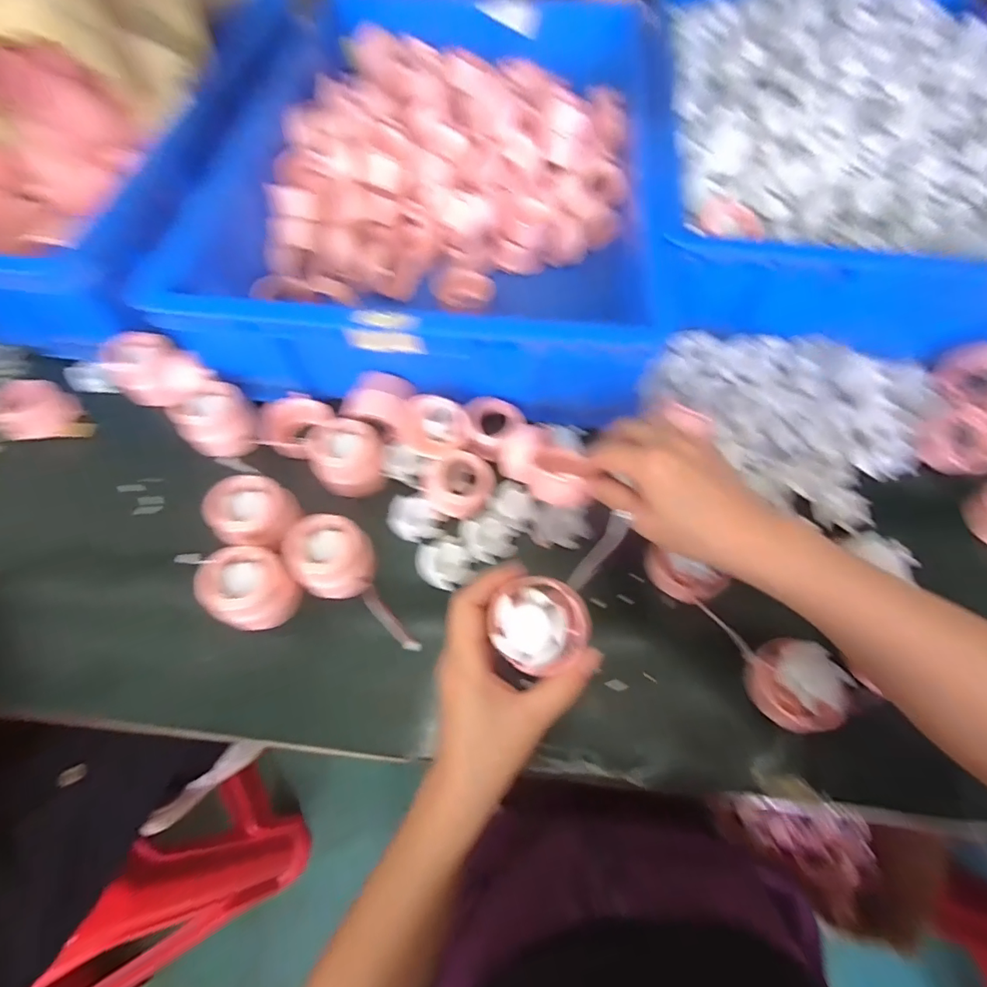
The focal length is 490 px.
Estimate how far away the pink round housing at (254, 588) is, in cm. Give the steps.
Endpoints: (193, 591), (302, 591)
Actual size: about 8.3 cm
Size in the image = 302 - 193 = 109 px
Depth = focal length * actual size / size in the image = 490 * 8.3 / 109 = 37.3 cm
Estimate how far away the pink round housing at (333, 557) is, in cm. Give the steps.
Endpoints: (282, 557), (375, 557)
Actual size: about 7.2 cm
Size in the image = 375 - 282 = 93 px
Depth = focal length * actual size / size in the image = 490 * 7.2 / 93 = 37.9 cm
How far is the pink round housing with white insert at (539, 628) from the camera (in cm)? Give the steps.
Endpoints: (496, 655), (577, 593)
Actual size: about 5.9 cm
Size in the image = sqrt((577 - 496)^2 + (655 - 593)^2) = 102 px
Depth = focal length * actual size / size in the image = 490 * 5.9 / 102 = 28.3 cm
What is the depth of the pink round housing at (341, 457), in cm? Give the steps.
Endpoints: (345, 417), (345, 497)
Actual size: about 7.1 cm
Size in the image = 497 - 417 = 80 px
Depth = focal length * actual size / size in the image = 490 * 7.1 / 80 = 43.5 cm
